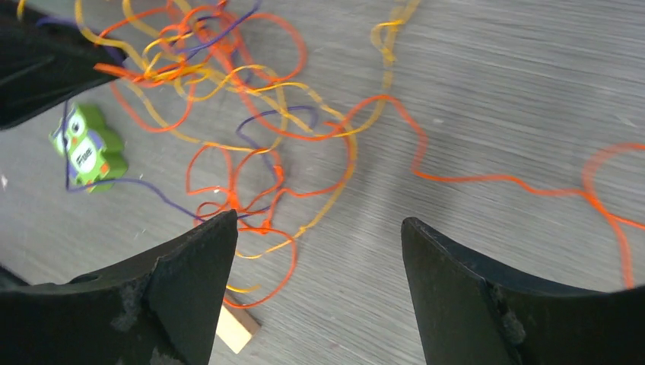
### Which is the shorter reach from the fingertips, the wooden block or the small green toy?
The wooden block

